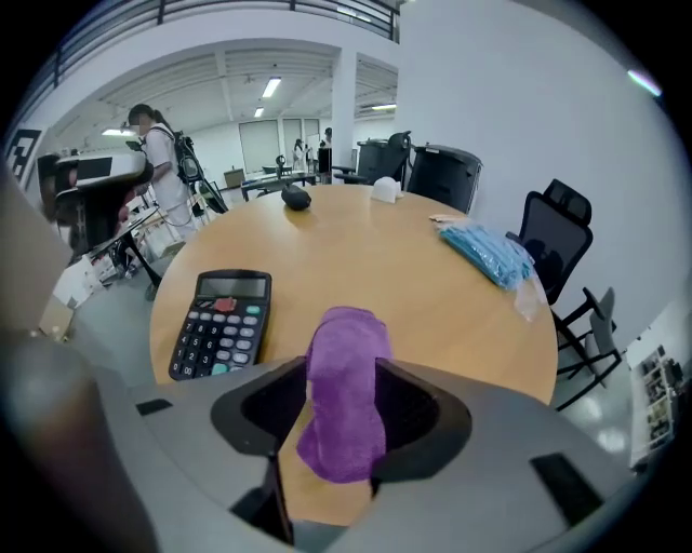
(1) Tell me: the point at column 199, row 299 or the point at column 217, row 230, which is nearer the camera?
Solution: point at column 199, row 299
(2) distance camera the calculator at column 222, row 321
(in cm) Digits only.
Solution: 15.8
(3) depth check: the point at column 362, row 208 beyond the point at column 457, row 203? True or false?
Solution: false
(4) Depth to the point at column 450, row 153, please. (in cm) Digits only.
Solution: 97.1
